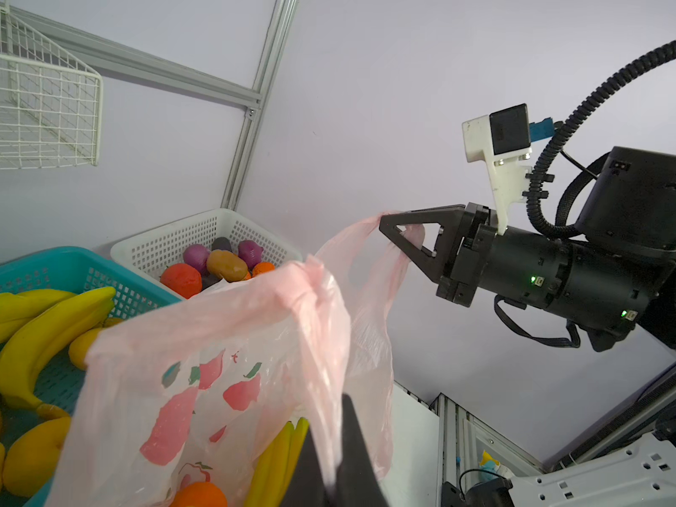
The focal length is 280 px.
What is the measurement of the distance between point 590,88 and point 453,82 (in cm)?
21.7

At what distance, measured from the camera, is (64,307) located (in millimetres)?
388

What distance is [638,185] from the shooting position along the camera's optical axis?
18.5cm

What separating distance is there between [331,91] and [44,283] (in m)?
0.603

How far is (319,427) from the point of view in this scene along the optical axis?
0.232ft

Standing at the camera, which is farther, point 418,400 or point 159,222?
point 418,400

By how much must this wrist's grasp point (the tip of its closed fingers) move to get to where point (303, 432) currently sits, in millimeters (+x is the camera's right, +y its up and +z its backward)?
(-28, -90, -145)

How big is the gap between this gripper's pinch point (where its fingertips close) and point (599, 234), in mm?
224

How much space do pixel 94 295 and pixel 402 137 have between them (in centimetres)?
60.1

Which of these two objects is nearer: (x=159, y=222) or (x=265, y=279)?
(x=265, y=279)

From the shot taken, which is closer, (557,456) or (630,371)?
(630,371)

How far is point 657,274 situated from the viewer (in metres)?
0.199

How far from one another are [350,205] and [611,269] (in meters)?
0.521

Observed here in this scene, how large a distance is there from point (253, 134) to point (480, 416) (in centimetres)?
87.2

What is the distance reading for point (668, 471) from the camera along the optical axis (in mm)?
316

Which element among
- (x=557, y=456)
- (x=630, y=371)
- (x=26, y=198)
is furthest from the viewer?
(x=557, y=456)

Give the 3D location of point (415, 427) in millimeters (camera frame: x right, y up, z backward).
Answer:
(168, -351, -620)

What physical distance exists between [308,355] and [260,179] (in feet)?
2.411

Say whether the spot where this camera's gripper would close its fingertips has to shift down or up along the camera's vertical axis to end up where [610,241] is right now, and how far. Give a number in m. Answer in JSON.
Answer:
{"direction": "up", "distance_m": 0.058}

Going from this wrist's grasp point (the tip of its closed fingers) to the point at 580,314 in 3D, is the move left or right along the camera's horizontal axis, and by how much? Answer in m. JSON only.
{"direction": "right", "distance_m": 0.185}

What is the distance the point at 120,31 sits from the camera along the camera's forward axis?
0.384 metres

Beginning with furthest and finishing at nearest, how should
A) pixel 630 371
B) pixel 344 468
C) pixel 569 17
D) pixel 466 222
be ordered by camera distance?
pixel 630 371
pixel 569 17
pixel 466 222
pixel 344 468

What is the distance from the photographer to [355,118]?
2.053 ft

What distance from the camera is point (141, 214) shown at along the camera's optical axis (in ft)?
1.875

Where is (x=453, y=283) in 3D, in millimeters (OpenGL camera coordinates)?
(94, -23, -234)

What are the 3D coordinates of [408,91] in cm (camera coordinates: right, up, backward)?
(14.2, 30.7, -57.4)

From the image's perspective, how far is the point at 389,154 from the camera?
2.041ft
